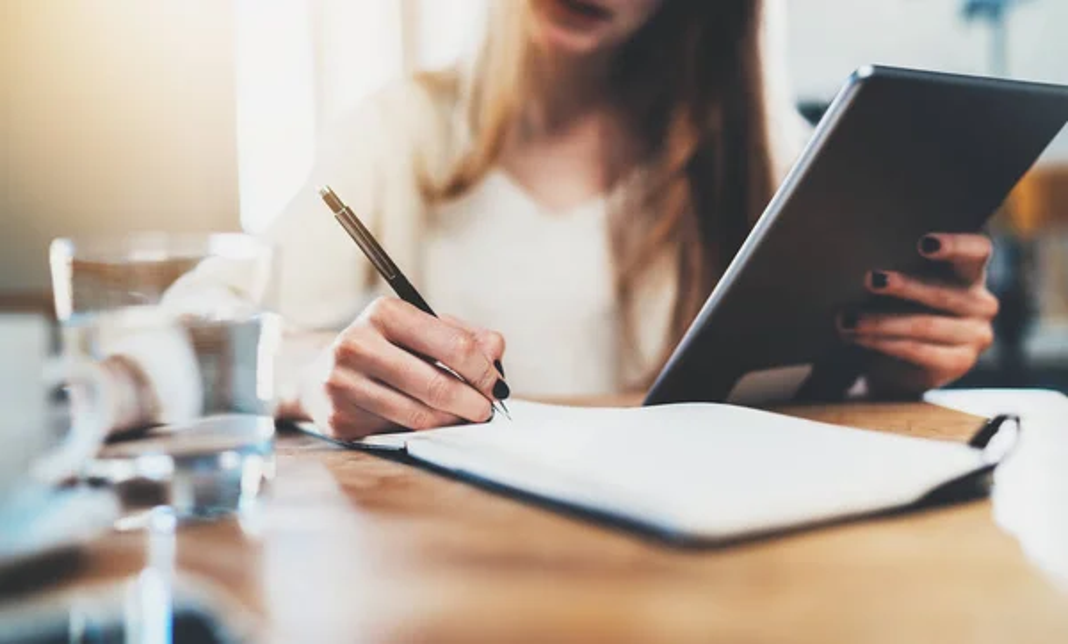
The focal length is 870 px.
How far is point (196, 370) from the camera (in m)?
0.378
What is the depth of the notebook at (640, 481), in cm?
35.9
